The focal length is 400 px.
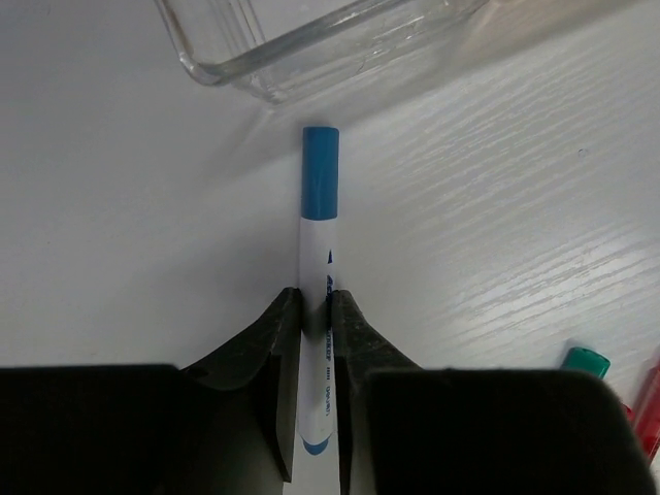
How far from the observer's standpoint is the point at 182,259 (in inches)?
5.84

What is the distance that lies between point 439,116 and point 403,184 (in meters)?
0.025

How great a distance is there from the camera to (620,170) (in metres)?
0.135

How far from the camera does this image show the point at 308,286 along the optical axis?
140 millimetres

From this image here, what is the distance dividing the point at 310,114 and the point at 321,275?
54 millimetres

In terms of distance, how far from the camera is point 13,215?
147 mm

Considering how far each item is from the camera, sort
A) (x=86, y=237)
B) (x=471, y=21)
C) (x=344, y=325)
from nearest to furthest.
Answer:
(x=344, y=325), (x=471, y=21), (x=86, y=237)

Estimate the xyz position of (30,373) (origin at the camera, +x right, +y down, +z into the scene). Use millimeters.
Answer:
(-26, 10, 34)

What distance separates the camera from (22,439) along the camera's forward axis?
1.22 inches

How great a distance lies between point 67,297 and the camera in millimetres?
154

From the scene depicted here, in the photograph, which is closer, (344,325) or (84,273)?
(344,325)

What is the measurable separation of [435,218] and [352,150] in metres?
0.037

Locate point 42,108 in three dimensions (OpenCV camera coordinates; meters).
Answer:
(-0.101, -0.050, 0.138)

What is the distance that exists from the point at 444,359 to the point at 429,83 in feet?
0.325

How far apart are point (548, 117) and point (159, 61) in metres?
0.130

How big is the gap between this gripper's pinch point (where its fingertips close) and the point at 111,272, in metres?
0.078

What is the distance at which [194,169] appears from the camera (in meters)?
0.141

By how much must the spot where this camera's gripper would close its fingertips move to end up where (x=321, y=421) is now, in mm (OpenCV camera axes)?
(1, 47, 2)

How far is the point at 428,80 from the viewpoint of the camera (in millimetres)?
131

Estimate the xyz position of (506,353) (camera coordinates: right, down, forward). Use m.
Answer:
(0.066, 0.038, 0.151)

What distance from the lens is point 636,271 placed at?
0.142 metres

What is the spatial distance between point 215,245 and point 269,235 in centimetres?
2.1

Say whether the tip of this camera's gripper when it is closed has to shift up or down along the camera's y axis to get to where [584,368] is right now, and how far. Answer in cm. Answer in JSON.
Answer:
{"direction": "down", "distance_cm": 2.6}

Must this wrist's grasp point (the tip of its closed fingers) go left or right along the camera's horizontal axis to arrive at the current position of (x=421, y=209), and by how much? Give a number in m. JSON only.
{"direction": "right", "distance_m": 0.037}

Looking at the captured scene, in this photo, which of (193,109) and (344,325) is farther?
(193,109)

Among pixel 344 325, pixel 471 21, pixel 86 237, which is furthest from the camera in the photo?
pixel 86 237
